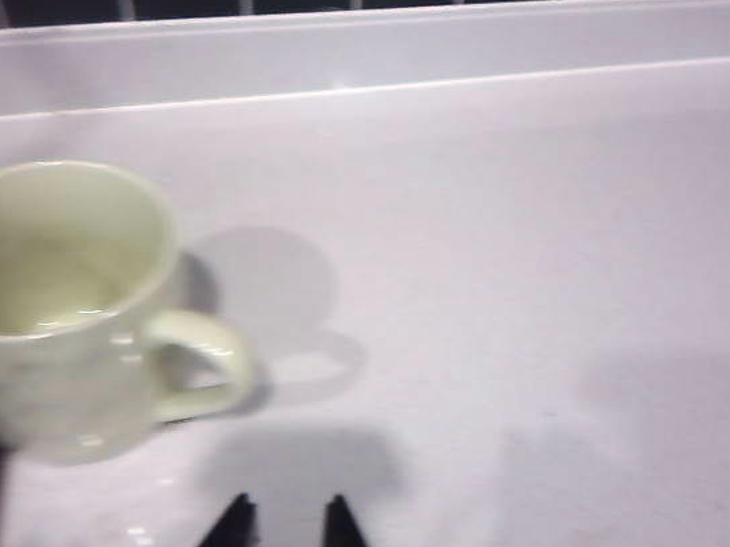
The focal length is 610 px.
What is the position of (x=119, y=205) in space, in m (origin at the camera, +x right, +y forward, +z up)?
(-0.100, 0.246, 0.028)

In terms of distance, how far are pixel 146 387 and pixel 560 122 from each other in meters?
0.36

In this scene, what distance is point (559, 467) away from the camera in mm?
267

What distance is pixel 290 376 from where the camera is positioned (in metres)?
0.29

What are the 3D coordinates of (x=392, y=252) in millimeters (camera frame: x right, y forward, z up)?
(16, 353, 12)

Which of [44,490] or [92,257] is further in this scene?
[92,257]

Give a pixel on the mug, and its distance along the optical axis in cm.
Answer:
[48,308], 28.2 cm

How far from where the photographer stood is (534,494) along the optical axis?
0.26m

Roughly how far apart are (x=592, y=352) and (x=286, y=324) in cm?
15.7

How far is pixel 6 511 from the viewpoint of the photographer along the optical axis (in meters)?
0.24

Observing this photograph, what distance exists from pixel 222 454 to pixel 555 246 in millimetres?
225

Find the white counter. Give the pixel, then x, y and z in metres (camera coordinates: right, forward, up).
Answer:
(543, 269), at (0.102, 0.352, 0.002)

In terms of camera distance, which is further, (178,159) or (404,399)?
(178,159)

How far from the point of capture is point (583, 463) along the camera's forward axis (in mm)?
270

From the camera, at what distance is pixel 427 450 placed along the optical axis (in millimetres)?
268

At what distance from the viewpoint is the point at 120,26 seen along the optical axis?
15.80 inches

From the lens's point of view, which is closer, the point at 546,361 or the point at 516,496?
the point at 516,496

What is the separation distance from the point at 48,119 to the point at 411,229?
262mm

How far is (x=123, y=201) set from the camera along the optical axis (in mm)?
244
